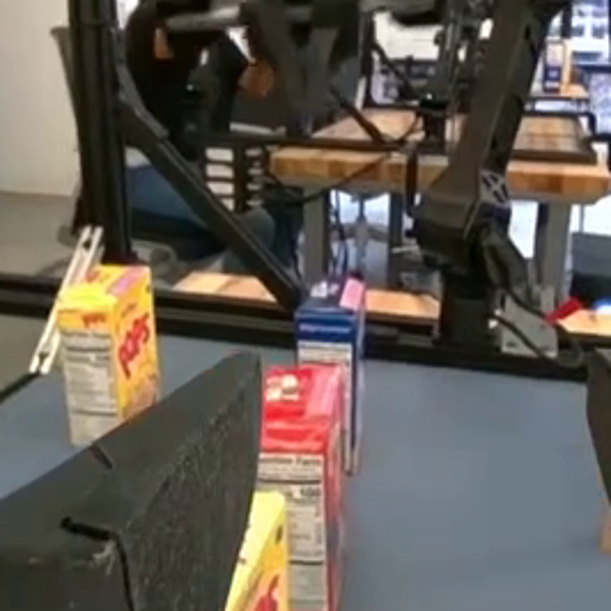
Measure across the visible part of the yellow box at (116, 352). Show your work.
Physical span ≈ 7.3 cm
Edges: (63, 358), (155, 348)
Span in pixels = √((155 − 63)² + (358 − 348)²) = 93 px
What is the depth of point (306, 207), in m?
1.826
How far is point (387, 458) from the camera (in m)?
0.554
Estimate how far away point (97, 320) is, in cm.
51.3
